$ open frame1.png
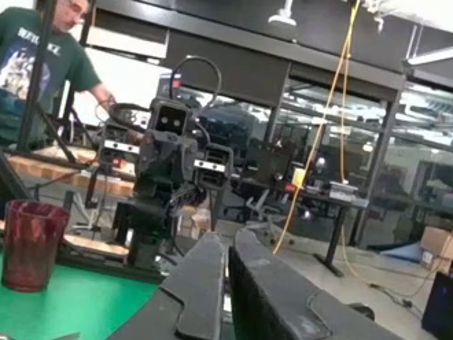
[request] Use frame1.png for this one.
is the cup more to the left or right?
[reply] Left.
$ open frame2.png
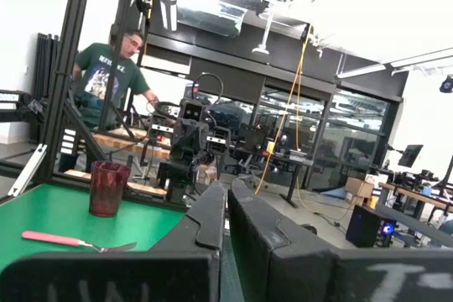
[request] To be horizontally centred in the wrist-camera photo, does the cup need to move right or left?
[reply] Right.
